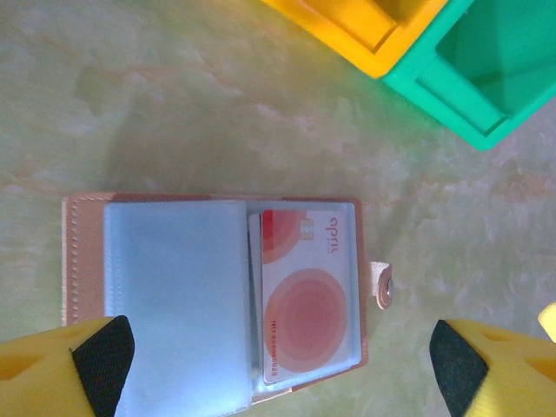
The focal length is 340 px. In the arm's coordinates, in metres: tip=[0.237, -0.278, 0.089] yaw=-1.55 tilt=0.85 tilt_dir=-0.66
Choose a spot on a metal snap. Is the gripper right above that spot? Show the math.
Metal snap: pixel (383, 285)
Going straight down, the gripper lands at: (197, 289)
Error right in the picture ≈ 0.091 m
Error up in the picture ≈ -0.001 m
Picture right, in the arm's axes = (cos(yaw), sin(yaw)) = (cos(-1.55), sin(-1.55)) = (0.021, -1.000)
Picture up, in the arm's axes = (-sin(yaw), cos(yaw)) = (1.000, 0.021)
Move = error right * picture right + error up * picture up = 0.091 * (0.021, -1.000) + (-0.001) * (1.000, 0.021) = (0.001, -0.091) m
Target = tip + move = (0.237, -0.278) + (0.001, -0.091) = (0.238, -0.369) m
Length of the move = sqrt(0.001^2 + (-0.091)^2) = 0.091 m
Lined up (within 0.02 m)? 0.091 >= 0.02, so no
